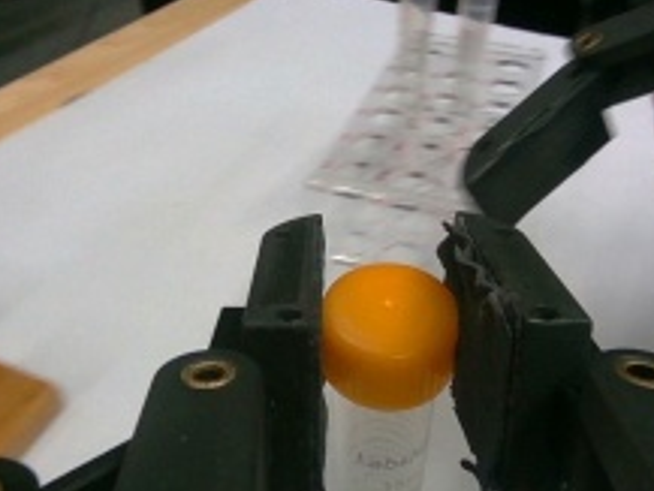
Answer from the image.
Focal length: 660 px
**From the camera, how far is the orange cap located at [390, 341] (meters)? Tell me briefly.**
Close to 0.087 m.

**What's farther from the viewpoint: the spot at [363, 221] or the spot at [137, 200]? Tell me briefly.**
Looks like the spot at [137, 200].

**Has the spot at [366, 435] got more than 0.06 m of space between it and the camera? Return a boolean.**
true

